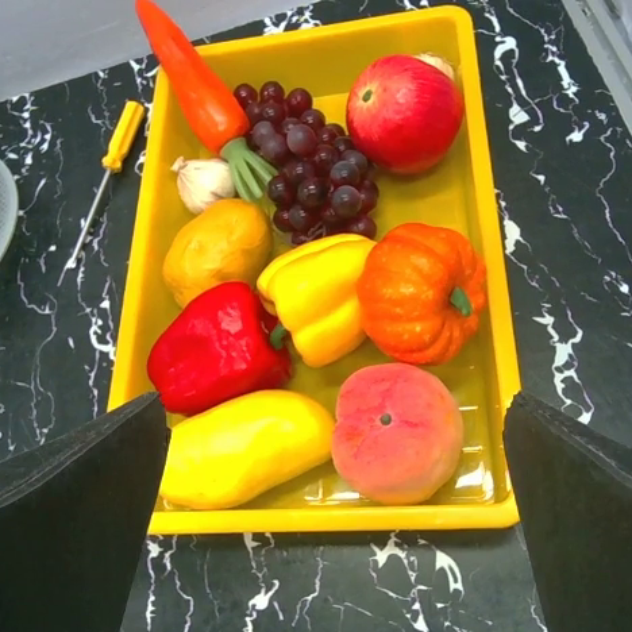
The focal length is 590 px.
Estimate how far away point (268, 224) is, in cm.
41.3
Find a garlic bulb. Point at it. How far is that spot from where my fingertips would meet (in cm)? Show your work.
Where the fingertips would meet: pixel (333, 405), depth: about 14.9 cm
Garlic bulb: pixel (203, 174), depth: about 44.1 cm
Forward = object depth - fingertip depth = 44.1 - 14.9 = 29.2 cm
Right of the fingertips: about -10.2 cm
Down from the fingertips: about -13.6 cm
Distance = sqrt(forward^2 + right^2 + down^2) = sqrt(29.2^2 + (-10.2)^2 + (-13.6)^2) = 33.8 cm
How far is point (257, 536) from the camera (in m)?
0.38
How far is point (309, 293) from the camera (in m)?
0.35
